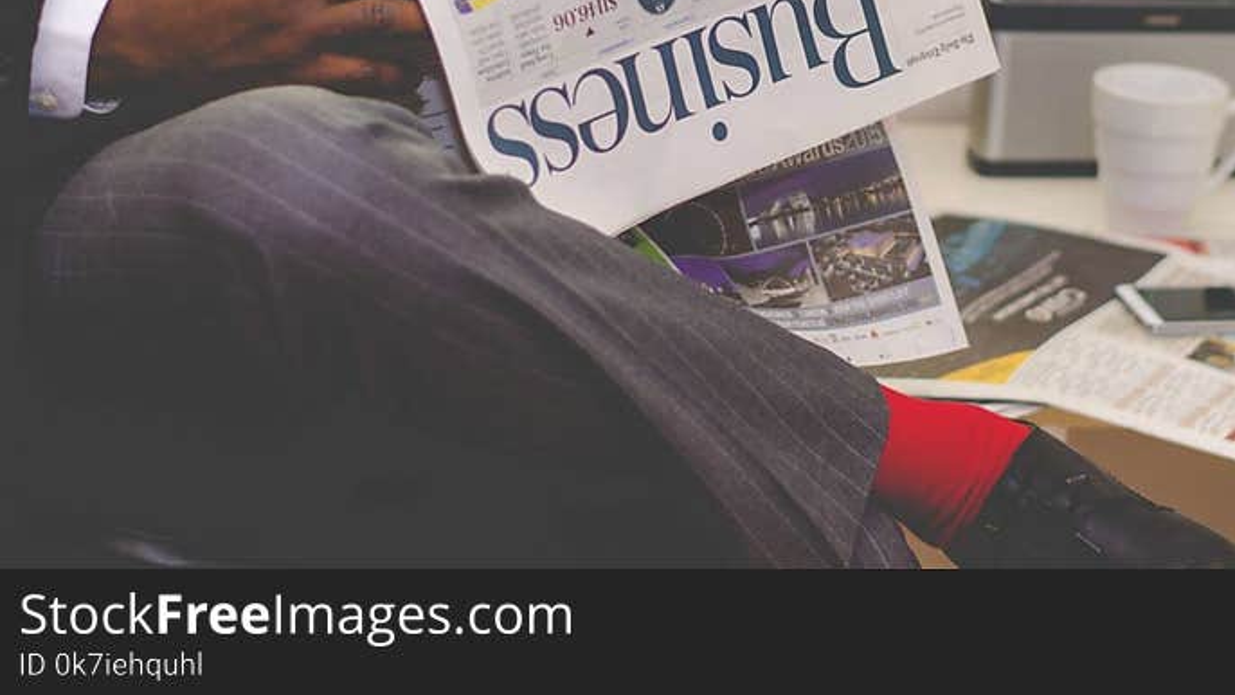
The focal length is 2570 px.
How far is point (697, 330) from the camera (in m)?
1.342
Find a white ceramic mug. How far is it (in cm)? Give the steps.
Pixel: (1165, 141)
Edge pixels: (1108, 224), (1214, 76)
Size in pixels = sqrt((1214 - 1108)^2 + (224 - 76)^2) = 182 px
Physical size: about 12.8 cm
Distance from the camera = focal length * physical size / size in pixels = 2570 * 12.8 / 182 = 180.7 cm
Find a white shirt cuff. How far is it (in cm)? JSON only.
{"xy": [69, 40], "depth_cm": 137.1}
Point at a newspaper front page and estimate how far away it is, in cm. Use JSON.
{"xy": [721, 44], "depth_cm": 145.9}
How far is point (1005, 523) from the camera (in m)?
1.424
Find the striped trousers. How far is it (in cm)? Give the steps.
Pixel: (418, 368)
Edge pixels: (36, 274), (872, 476)
Size in pixels = sqrt((872 - 36)^2 + (476 - 274)^2) = 860 px
Physical size: about 44.1 cm
Distance from the camera = focal length * physical size / size in pixels = 2570 * 44.1 / 860 = 131.8 cm
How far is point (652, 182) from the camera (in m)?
1.438
